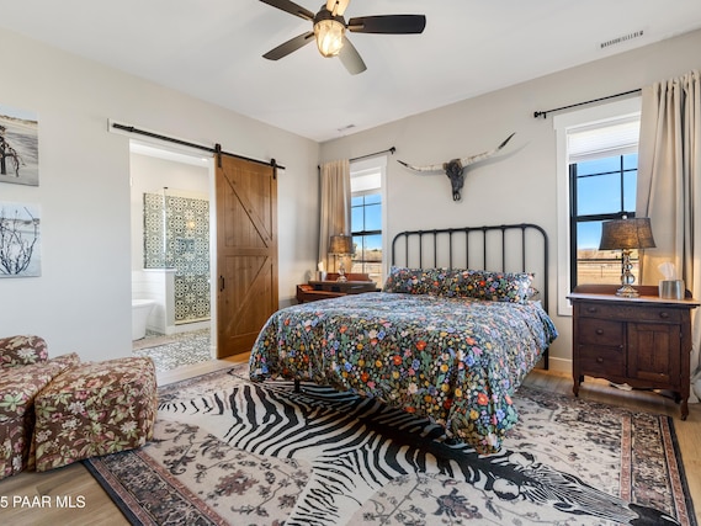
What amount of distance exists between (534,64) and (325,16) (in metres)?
2.21

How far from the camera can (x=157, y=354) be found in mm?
4306

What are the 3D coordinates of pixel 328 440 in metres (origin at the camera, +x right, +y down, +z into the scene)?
(-0.13, 1.09, 2.16)

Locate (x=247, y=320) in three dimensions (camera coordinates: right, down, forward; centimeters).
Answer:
(-129, 72, 439)

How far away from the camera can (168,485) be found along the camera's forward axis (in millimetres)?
1730

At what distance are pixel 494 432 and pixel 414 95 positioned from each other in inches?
134

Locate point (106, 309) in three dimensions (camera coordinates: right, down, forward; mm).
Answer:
(-2240, 430, 3266)

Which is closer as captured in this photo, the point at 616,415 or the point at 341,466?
the point at 341,466

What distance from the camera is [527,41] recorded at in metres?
2.87

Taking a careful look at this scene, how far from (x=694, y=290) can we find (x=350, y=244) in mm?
3388

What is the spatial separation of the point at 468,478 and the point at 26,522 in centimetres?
198

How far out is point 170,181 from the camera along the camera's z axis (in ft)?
19.3

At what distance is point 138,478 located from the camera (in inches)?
70.5

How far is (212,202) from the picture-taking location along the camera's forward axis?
408 centimetres

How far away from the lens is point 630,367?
8.21 feet

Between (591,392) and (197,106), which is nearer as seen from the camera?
(591,392)

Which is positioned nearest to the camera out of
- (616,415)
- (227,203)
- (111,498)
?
(111,498)

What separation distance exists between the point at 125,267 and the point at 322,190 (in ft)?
9.06

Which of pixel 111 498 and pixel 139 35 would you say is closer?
pixel 111 498

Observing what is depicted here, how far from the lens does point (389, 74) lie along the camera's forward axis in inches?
133

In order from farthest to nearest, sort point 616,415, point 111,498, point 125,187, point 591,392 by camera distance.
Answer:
point 125,187, point 591,392, point 616,415, point 111,498

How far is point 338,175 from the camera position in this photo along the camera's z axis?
16.4ft

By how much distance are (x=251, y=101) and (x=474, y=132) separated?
2.53 metres
